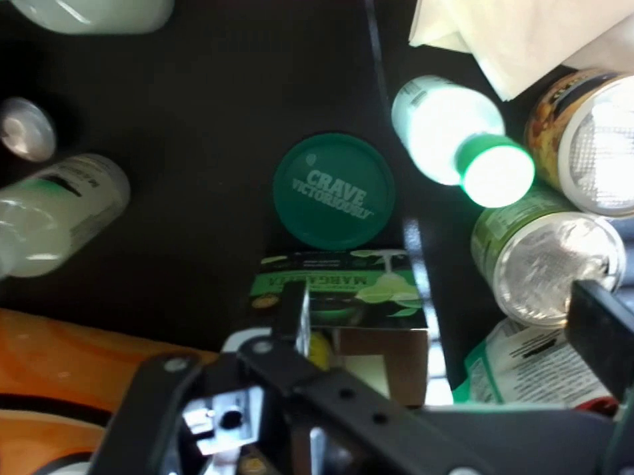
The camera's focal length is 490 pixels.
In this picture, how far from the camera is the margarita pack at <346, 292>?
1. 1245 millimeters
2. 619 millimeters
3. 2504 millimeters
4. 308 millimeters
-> 4. 308 millimeters
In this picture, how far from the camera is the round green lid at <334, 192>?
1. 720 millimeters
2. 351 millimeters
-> 2. 351 millimeters
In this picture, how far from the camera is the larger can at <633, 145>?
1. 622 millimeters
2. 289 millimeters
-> 2. 289 millimeters
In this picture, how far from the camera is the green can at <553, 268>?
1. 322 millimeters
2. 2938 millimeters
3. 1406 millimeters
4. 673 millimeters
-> 1. 322 millimeters
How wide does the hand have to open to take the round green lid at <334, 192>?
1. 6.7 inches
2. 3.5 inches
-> 2. 3.5 inches
